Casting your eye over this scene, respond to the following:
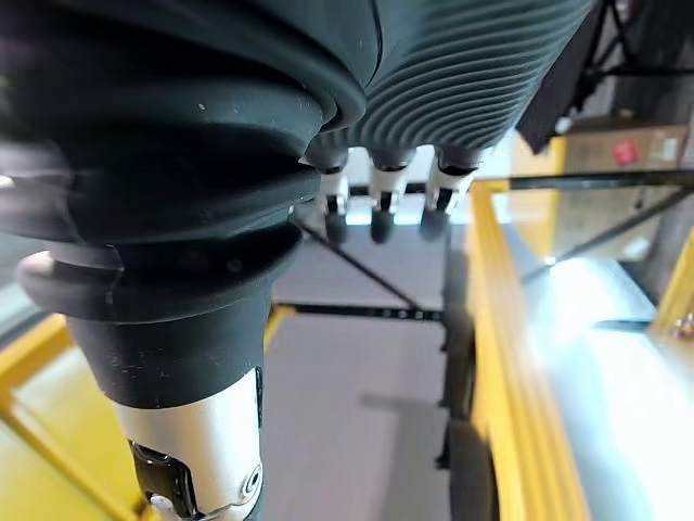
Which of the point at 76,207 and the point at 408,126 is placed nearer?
the point at 76,207

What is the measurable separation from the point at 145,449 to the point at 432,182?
0.435 ft

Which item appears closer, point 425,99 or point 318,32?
point 318,32

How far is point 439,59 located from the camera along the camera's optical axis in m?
0.07

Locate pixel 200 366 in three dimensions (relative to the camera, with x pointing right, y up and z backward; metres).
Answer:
(-0.029, -0.019, -0.067)

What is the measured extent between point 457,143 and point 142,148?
0.09m

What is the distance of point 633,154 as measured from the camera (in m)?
1.08

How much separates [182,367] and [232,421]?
21 mm

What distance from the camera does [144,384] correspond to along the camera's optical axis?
0.213 ft

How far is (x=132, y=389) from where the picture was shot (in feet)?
0.21

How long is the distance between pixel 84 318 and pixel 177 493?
0.167 ft

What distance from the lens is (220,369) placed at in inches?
2.74

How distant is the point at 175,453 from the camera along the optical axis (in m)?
0.07

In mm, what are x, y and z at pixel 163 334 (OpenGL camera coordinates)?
(-33, -11, -61)

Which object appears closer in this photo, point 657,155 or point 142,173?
point 142,173

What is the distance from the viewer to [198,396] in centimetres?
7.0

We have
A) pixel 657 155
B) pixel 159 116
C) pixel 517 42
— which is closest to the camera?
pixel 159 116

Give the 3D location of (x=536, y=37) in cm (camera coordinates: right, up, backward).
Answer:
(4.1, 5.0, -6.8)

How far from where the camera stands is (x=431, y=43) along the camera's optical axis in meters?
0.07

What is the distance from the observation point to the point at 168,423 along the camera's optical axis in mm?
70

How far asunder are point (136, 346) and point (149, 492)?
0.04 metres

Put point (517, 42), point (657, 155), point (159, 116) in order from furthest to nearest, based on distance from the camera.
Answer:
1. point (657, 155)
2. point (517, 42)
3. point (159, 116)
